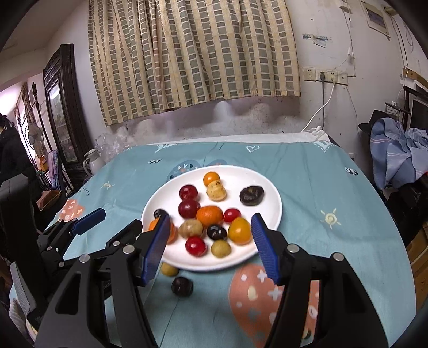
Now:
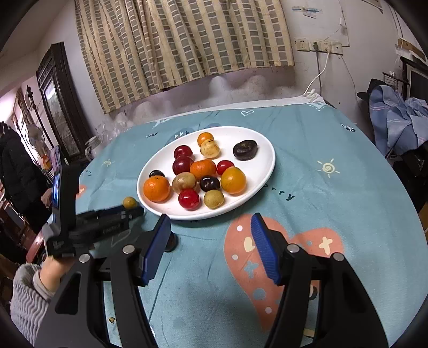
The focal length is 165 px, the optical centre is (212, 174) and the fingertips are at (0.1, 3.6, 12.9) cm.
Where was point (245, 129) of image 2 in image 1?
[252, 172]
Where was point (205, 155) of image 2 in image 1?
[211, 198]
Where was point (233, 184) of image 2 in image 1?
[241, 236]
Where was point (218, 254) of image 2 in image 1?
[223, 302]
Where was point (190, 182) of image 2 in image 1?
[197, 230]
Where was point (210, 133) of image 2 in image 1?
[216, 173]
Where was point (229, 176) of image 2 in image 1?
[236, 228]
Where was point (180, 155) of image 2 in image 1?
[186, 196]
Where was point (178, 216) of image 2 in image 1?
[184, 264]
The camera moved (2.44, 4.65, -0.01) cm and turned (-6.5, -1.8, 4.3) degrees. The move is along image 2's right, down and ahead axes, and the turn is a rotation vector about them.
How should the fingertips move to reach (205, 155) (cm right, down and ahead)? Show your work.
Match in image 1: (211, 198)
Lens distortion: small
Corrected for the turn = (211, 198) rotated by (6.5, 1.8, -4.3) degrees = (217, 179)
Disparity in y = 179 - 155 = 24 px
Pixels from centre = 179 - 174 = 5 px
Depth = (focal length * move down - pixels from centre * move ahead) / disparity = (165 * 4.65 - 5 * (-0.01)) / 24 = (767.25 - (-0.05)) / 24 = 767.3 / 24 = 32.0 cm
Right of the camera = (x - centre x) * depth / focal length = (205 - 212) * 32.0 / 165 = -1.4 cm
Down from the camera = (y - centre y) * depth / focal length = (155 - 174) * 32.0 / 165 = -3.7 cm
Offset = (right, down, depth) - fingertips = (-1.4, -3.7, 32.0) - (0.1, 3.6, 12.9) = (-1.5, -7.3, 19.1) cm
Between the fingers? no
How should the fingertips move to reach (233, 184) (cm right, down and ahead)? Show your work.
Match in image 1: (241, 236)
Lens distortion: too large to triangulate
Depth ~ 22.7 cm
Right of the camera = (x - centre x) * depth / focal length = (233 - 212) * 22.7 / 165 = 2.9 cm
Down from the camera = (y - centre y) * depth / focal length = (184 - 174) * 22.7 / 165 = 1.4 cm
Offset = (right, down, depth) - fingertips = (2.9, 1.4, 22.7) - (0.1, 3.6, 12.9) = (2.8, -2.2, 9.8) cm
Between the fingers? no
